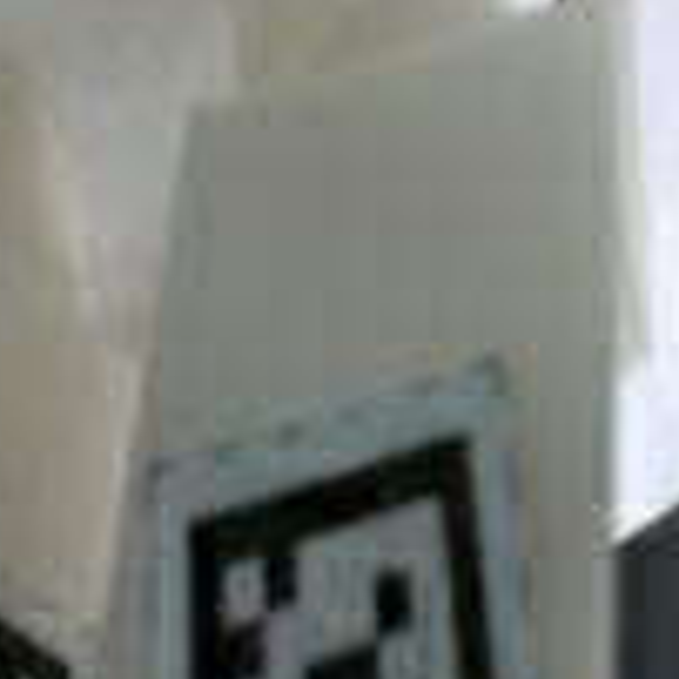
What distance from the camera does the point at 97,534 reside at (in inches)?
4.41

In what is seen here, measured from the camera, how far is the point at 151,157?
0.443 ft

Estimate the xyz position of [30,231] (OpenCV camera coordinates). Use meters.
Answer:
(-0.033, -0.007, 0.119)

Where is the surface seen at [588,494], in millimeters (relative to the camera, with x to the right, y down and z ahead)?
(17, 6, 73)

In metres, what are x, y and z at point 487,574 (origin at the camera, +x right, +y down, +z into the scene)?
(0.010, 0.009, 0.073)

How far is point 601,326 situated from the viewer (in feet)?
0.253

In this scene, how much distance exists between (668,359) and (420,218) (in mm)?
66

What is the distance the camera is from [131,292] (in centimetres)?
14.2

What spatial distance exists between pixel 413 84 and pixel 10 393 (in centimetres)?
4.5

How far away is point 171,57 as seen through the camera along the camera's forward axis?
0.130 meters

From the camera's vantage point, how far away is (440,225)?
0.082m

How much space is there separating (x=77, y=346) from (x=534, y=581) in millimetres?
61

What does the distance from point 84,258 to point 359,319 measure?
0.063 m

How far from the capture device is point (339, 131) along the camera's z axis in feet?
0.287

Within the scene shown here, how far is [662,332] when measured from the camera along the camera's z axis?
0.134 meters

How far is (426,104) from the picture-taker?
0.087 m
